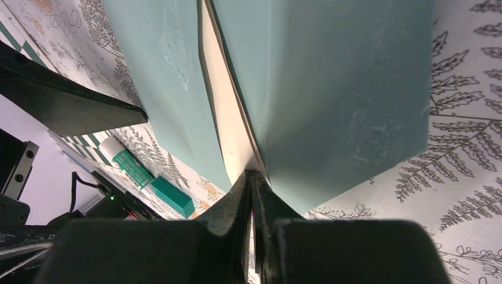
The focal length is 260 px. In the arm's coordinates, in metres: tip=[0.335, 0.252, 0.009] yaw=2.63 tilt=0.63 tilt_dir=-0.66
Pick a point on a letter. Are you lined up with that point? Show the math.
Letter: pixel (228, 118)
Where the gripper would land, going straight down: (256, 171)
Offset right in the picture ≈ -0.016 m
Offset up in the picture ≈ 0.033 m
Picture right, in the arm's axes = (cos(yaw), sin(yaw)) = (cos(2.63), sin(2.63)) = (-0.872, 0.490)
Picture up, in the arm's axes = (-sin(yaw), cos(yaw)) = (-0.490, -0.872)
Move = offset right × picture right + offset up × picture up = -0.016 × (-0.872, 0.490) + 0.033 × (-0.490, -0.872) = (-0.002, -0.037) m
Target = tip + move = (0.335, 0.252) + (-0.002, -0.037) = (0.333, 0.215) m
Distance to move = √((-0.002)² + (-0.037)²) = 0.037 m
Lined up (within 0.02 m)? 0.037 ≥ 0.02, so no
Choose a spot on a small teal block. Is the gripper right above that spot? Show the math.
Small teal block: pixel (172, 198)
Where the gripper would land, going straight down: (256, 171)
Offset right in the picture ≈ -0.101 m
Offset up in the picture ≈ -0.108 m
Picture right, in the arm's axes = (cos(yaw), sin(yaw)) = (cos(2.63), sin(2.63)) = (-0.872, 0.490)
Picture up, in the arm's axes = (-sin(yaw), cos(yaw)) = (-0.490, -0.872)
Move = offset right × picture right + offset up × picture up = -0.101 × (-0.872, 0.490) + (-0.108) × (-0.490, -0.872) = (0.141, 0.045) m
Target = tip + move = (0.335, 0.252) + (0.141, 0.045) = (0.476, 0.297) m
Distance to move = √(0.141² + 0.045²) = 0.148 m
Lined up (within 0.02 m)? 0.148 ≥ 0.02, so no
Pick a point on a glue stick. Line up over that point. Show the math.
Glue stick: pixel (127, 163)
Where the gripper would land, going straight down: (256, 171)
Offset right in the picture ≈ -0.170 m
Offset up in the picture ≈ -0.097 m, ignoring height (the point only appears above the landing spot because of the viewpoint)
Picture right, in the arm's axes = (cos(yaw), sin(yaw)) = (cos(2.63), sin(2.63)) = (-0.872, 0.490)
Picture up, in the arm's axes = (-sin(yaw), cos(yaw)) = (-0.490, -0.872)
Move = offset right × picture right + offset up × picture up = -0.170 × (-0.872, 0.490) + (-0.097) × (-0.490, -0.872) = (0.196, 0.001) m
Target = tip + move = (0.335, 0.252) + (0.196, 0.001) = (0.531, 0.253) m
Distance to move = √(0.196² + 0.001²) = 0.196 m
Lined up to begin with (within 0.02 m)? 0.196 ≥ 0.02, so no
